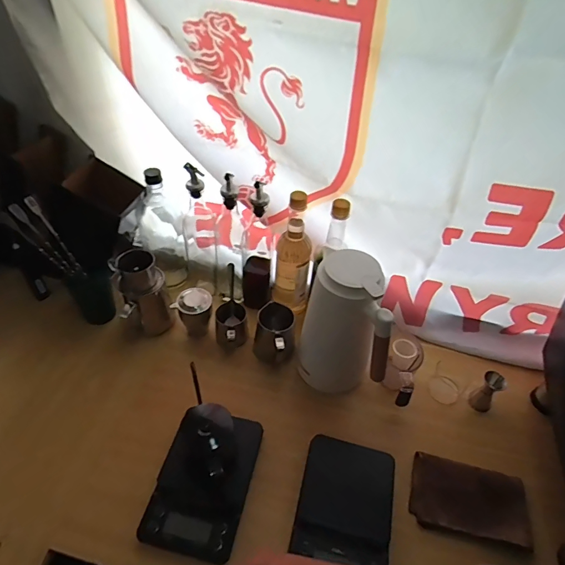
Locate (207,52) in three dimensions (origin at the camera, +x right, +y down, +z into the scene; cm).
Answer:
(-10.2, -31.1, 54.7)

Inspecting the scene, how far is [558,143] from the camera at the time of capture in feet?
2.255

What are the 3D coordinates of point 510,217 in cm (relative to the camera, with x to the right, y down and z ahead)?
(34.4, -9.8, 61.0)

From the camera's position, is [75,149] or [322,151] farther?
[75,149]

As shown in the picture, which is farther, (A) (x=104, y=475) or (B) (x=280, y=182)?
(B) (x=280, y=182)

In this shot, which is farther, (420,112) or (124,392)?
(124,392)

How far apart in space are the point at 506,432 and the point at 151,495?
1.889 feet

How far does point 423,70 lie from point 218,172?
0.356 m

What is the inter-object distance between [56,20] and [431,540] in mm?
936

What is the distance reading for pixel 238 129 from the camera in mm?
675

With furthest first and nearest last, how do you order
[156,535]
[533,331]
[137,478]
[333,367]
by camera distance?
[533,331]
[333,367]
[137,478]
[156,535]

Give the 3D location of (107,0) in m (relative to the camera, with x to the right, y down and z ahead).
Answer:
(-0.245, -0.395, 0.566)

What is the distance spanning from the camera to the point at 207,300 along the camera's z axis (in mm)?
763

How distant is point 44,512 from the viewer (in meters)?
0.569

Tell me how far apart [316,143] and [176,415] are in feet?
1.608

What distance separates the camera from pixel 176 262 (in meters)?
0.866

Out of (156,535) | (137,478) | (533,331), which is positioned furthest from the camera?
(533,331)

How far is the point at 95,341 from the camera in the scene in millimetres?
775

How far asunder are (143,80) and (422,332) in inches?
26.64

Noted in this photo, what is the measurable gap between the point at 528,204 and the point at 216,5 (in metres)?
0.505

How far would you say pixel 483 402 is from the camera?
712mm

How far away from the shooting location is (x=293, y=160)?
66.4 centimetres

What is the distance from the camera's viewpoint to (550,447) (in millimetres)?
660
